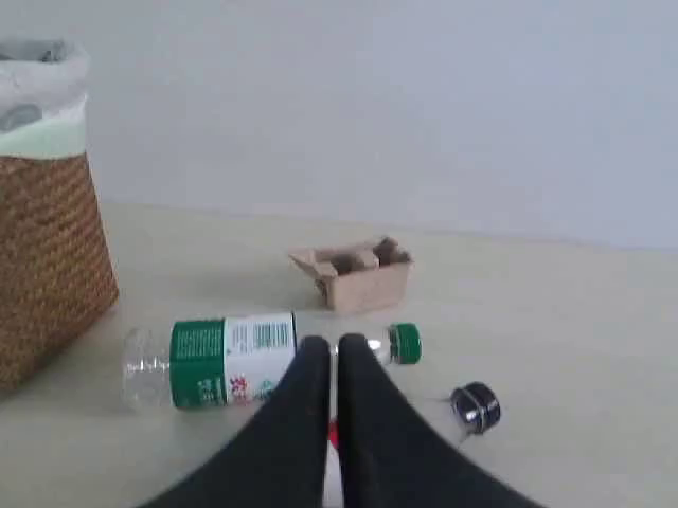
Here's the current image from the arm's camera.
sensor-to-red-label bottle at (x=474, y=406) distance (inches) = 13.7
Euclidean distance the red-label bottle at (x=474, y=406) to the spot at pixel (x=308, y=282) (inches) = 10.2
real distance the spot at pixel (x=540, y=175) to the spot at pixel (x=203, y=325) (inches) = 17.2
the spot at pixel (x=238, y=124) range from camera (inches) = 26.5
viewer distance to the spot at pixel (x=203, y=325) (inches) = 15.1
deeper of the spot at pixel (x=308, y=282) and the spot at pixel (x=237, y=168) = spot at pixel (x=237, y=168)
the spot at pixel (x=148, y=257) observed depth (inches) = 24.3
